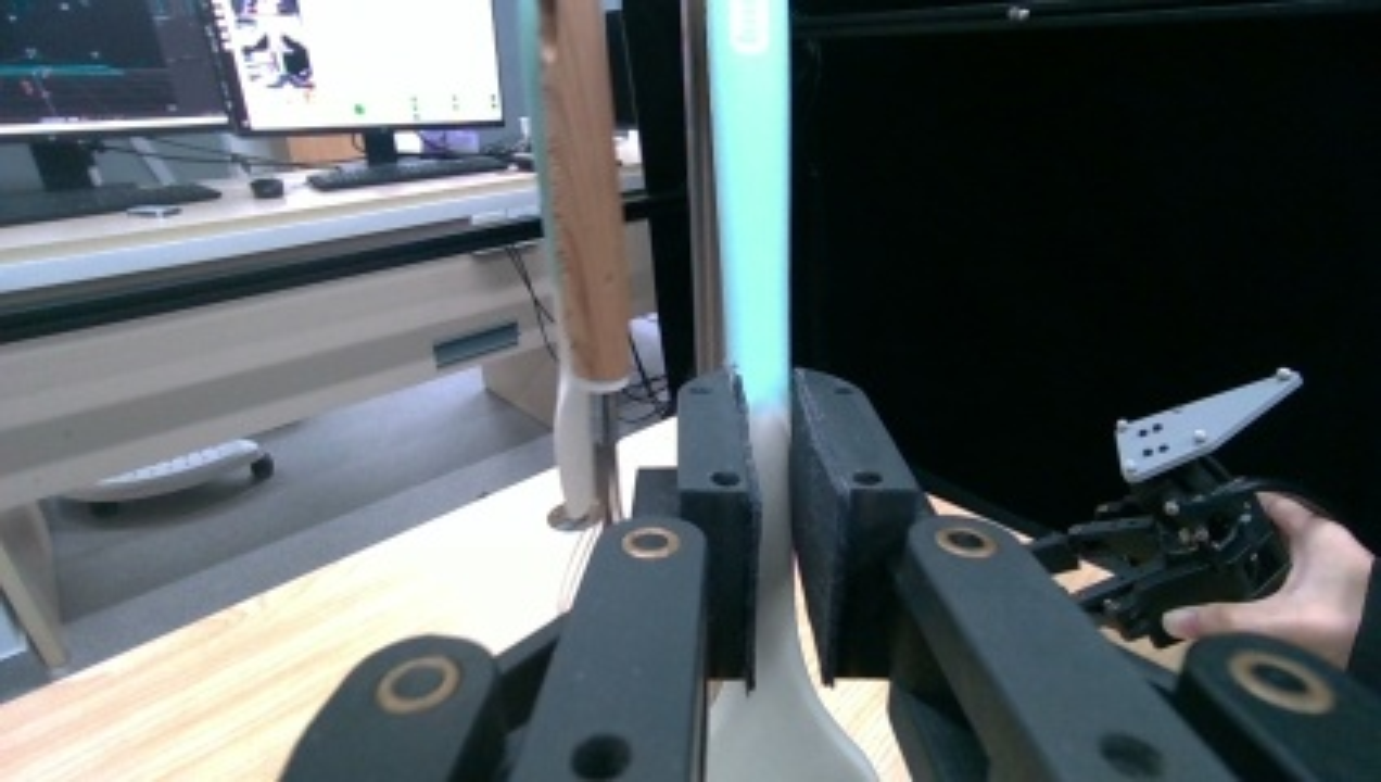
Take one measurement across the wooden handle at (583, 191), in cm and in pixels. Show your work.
Actual size ≈ 1.8 cm
Edge pixels: (549, 195), (617, 188)
Size in pixels = √((617 − 549)² + (195 − 188)²) = 68 px
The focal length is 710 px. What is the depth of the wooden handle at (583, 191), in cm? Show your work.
Distance from the camera = focal length × actual size ÷ size in pixels = 710 × 1.8 ÷ 68 = 18.8 cm
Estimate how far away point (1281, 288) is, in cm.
92.5
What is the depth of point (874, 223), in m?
1.362
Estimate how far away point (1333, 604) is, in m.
0.312
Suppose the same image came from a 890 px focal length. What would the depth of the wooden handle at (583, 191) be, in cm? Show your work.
Distance from the camera = focal length × actual size ÷ size in pixels = 890 × 1.8 ÷ 68 = 23.6 cm
